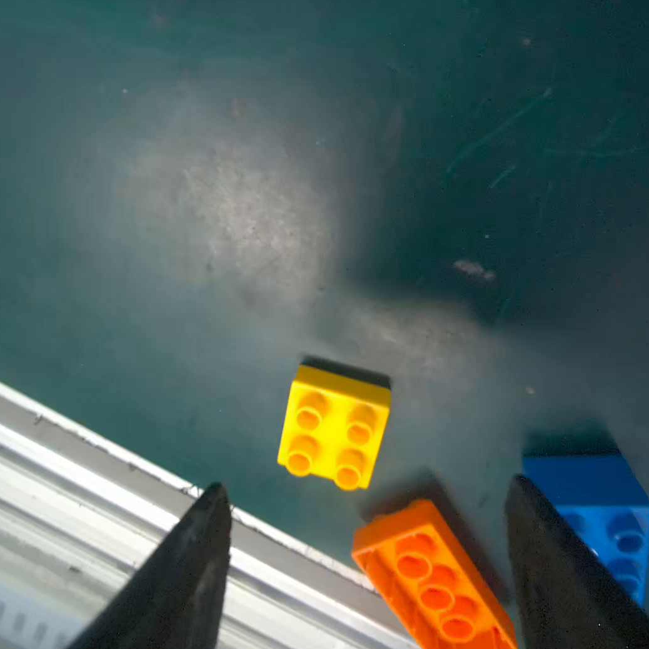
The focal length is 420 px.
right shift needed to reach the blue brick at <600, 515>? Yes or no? yes
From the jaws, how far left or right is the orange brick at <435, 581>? 2.8 cm to the right
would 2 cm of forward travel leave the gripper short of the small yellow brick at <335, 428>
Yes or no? yes
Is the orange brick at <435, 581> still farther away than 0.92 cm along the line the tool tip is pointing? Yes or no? yes
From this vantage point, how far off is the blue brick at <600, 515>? 12.1 cm
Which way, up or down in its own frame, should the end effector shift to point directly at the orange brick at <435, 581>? down
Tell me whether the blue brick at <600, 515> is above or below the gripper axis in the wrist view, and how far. 2.7 cm down
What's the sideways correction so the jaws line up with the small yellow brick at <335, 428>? 0.6 cm to the left
